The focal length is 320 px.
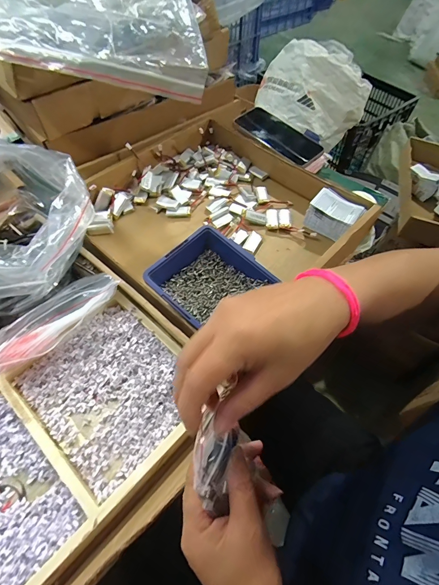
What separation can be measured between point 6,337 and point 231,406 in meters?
0.28

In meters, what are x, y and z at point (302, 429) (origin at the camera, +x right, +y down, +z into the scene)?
(0.140, 0.231, 0.531)

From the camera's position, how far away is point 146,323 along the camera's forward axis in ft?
1.30

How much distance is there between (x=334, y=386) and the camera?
1.05m

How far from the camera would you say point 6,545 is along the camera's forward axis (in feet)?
0.92

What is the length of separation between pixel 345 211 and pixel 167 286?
0.29 m

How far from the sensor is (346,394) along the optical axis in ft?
3.40

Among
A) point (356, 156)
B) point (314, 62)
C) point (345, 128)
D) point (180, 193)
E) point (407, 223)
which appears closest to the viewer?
point (180, 193)

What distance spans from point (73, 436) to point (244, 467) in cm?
19.9

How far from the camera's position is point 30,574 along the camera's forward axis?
0.27 metres

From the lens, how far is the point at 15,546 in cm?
28.0

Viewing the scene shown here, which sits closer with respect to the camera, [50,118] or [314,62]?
[50,118]

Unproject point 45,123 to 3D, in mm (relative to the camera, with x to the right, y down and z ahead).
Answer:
(-259, -252, 481)

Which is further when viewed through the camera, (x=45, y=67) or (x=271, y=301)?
(x=45, y=67)

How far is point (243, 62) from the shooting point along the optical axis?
63.11 inches

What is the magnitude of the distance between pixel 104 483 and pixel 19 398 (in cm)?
12.9

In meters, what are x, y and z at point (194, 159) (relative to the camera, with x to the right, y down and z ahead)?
(-0.047, -0.254, 0.609)

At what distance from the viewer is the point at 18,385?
1.190ft

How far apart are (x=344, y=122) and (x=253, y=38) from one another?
720 millimetres

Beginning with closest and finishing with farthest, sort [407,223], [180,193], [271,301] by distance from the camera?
[271,301] → [180,193] → [407,223]

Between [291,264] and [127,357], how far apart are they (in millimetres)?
278

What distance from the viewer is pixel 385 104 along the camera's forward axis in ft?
5.38

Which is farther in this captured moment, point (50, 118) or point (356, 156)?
point (356, 156)
